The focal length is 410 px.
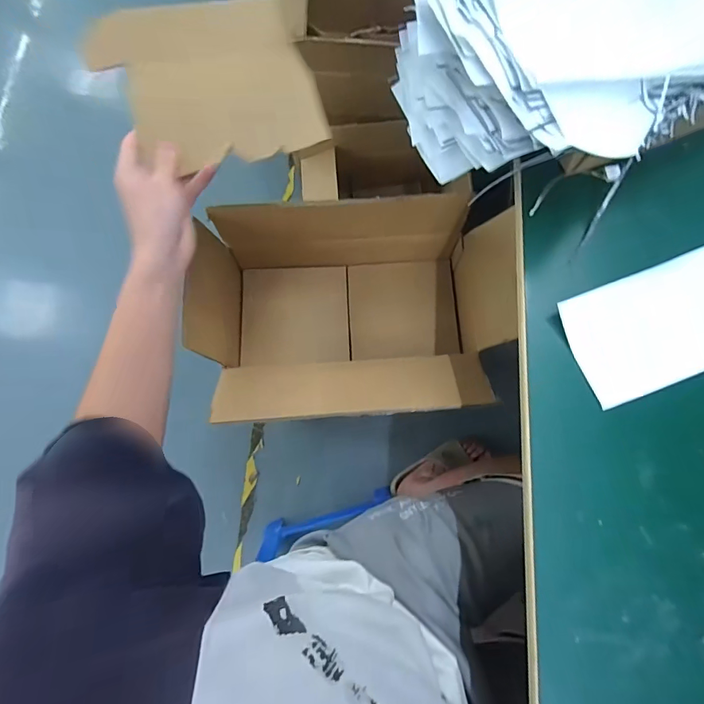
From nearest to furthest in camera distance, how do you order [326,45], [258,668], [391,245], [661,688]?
[258,668]
[661,688]
[391,245]
[326,45]

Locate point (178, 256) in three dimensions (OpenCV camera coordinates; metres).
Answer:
(-0.178, -0.098, 0.427)

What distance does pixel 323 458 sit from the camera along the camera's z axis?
42.46 inches

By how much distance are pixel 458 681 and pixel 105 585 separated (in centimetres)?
42.2

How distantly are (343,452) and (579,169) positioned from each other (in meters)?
0.84

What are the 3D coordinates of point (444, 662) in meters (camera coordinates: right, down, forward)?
(0.103, 0.343, 0.459)

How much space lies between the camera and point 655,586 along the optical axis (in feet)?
1.14

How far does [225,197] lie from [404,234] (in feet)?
3.28

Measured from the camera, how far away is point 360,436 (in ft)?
3.59

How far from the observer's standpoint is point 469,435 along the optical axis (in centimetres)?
105.7

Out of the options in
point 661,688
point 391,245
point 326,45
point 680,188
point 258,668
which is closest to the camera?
point 258,668

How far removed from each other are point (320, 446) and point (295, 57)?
2.787 feet

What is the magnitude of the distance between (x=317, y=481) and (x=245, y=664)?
0.88 m

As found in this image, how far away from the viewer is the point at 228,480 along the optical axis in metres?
1.05

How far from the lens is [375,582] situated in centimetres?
48.2

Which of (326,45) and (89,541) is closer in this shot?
(89,541)

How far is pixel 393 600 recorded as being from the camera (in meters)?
0.47

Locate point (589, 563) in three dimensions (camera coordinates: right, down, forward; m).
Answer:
(0.206, 0.183, 0.357)

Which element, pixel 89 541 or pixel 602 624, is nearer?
pixel 89 541

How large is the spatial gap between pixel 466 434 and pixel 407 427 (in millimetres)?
154

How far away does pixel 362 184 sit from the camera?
1.16 meters

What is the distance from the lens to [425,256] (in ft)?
2.31

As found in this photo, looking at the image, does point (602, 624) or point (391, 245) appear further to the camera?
point (391, 245)
